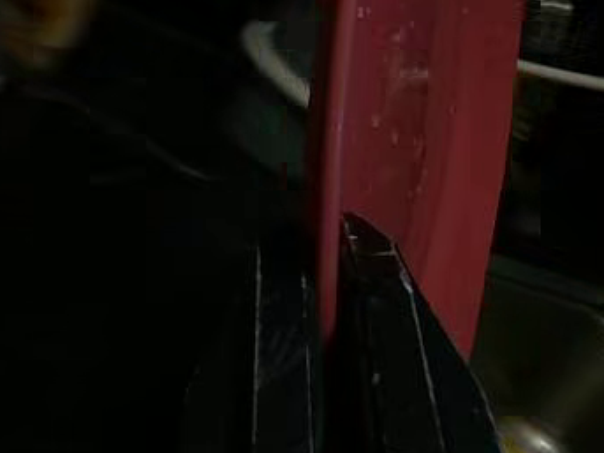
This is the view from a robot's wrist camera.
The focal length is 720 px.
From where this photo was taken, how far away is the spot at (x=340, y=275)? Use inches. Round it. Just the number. 4
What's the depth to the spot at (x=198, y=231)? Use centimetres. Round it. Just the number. 44
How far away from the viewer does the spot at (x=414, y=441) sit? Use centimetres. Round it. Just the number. 7
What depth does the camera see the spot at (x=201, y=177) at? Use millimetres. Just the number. 502
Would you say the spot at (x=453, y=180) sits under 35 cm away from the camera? yes
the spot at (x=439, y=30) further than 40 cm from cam no
